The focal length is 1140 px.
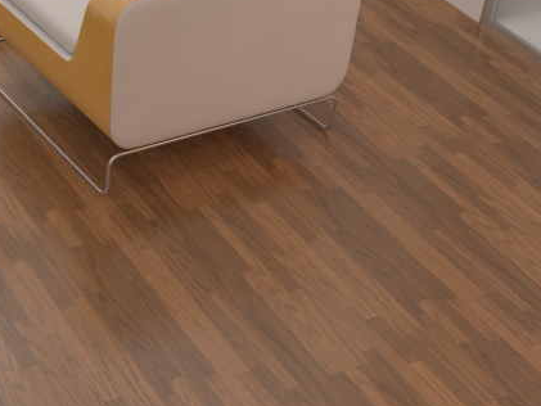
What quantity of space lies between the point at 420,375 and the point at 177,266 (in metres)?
0.76

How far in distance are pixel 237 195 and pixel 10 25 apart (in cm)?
92

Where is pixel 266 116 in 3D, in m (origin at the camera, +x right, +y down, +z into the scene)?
(-0.01, -0.28, 3.71)

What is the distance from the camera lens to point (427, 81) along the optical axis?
14.4 ft

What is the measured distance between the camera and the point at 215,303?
3.14 meters

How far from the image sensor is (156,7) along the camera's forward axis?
3199 millimetres

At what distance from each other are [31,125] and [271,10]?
0.91 metres

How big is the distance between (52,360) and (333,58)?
145 centimetres

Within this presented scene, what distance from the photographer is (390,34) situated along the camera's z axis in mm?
4690

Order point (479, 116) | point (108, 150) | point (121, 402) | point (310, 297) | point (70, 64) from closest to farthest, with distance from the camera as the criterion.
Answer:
point (121, 402), point (310, 297), point (70, 64), point (108, 150), point (479, 116)

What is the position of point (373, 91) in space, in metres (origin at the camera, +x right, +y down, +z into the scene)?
(0.38, -0.41, 4.27)

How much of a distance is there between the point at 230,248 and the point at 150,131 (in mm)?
428

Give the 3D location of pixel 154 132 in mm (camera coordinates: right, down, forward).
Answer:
(-349, -209, 3441)

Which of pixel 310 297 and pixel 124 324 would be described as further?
pixel 310 297

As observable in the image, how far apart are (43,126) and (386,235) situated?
3.93 ft

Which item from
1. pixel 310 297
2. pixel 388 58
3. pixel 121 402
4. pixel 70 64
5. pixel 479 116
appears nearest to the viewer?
pixel 121 402

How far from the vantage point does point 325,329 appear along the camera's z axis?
3.11 m

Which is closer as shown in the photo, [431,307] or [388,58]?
[431,307]

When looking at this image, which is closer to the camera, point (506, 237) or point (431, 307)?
point (431, 307)

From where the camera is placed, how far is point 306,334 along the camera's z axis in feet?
10.1

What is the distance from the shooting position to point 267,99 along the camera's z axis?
367 cm

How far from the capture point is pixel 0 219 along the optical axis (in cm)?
334

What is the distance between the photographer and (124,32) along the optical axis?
125 inches
